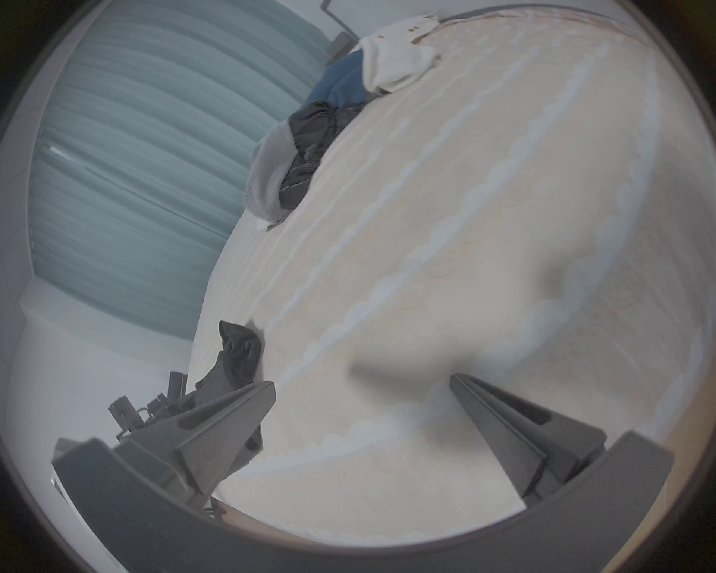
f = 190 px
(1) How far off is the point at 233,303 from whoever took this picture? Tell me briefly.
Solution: 42.1 cm, roughly.
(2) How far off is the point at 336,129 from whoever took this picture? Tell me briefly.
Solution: 33.5 cm, roughly.
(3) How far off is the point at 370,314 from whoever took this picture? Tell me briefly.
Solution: 13.4 cm, roughly.
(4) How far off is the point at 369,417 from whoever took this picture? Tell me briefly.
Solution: 10.5 cm, roughly.
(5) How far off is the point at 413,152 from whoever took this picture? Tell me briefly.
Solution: 16.0 cm, roughly.
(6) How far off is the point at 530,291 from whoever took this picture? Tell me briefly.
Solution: 7.2 cm, roughly.
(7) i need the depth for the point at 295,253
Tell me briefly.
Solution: Depth: 25.3 cm.
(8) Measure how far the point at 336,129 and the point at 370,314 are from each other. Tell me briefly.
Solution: Around 40.7 cm, point to point.
